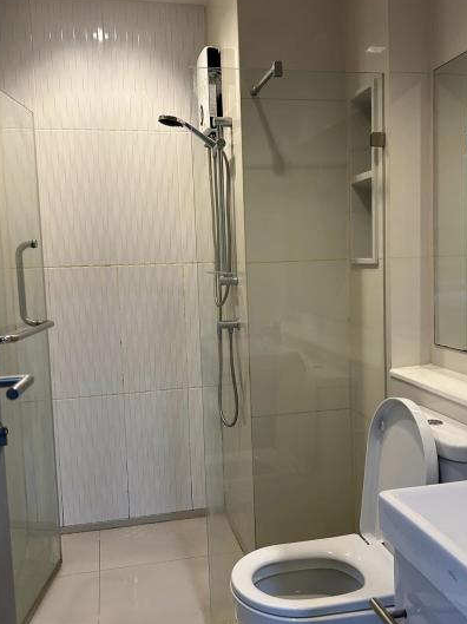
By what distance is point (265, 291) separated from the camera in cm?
224

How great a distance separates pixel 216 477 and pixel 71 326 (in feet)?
3.68

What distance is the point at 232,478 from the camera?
236 centimetres

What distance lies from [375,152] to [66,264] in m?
1.58

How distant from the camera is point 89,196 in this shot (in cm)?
293

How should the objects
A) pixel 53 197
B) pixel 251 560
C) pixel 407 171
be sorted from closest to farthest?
pixel 251 560, pixel 407 171, pixel 53 197

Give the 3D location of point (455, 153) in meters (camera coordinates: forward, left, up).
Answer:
(2.00, -0.75, 0.53)

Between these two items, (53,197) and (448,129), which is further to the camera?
(53,197)

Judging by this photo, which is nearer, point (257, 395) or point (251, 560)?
point (251, 560)

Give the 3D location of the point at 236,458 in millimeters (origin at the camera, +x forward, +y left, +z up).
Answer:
(2342, -12, -572)

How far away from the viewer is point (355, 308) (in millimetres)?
2313

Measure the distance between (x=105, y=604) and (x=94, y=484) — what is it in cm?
72

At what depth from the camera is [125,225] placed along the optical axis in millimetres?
2980

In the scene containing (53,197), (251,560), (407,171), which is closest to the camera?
(251,560)

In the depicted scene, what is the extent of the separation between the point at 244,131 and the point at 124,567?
1.97 meters

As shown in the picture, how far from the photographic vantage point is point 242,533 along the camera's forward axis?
2371 millimetres

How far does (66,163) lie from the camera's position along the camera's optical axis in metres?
2.90

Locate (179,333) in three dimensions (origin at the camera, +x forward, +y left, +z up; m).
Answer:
(3.09, 0.28, -0.11)

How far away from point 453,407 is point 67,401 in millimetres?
1930

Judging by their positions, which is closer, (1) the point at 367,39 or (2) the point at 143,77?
(1) the point at 367,39

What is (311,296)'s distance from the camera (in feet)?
7.50

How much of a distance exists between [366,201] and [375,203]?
0.05m

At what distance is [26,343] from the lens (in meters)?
2.44
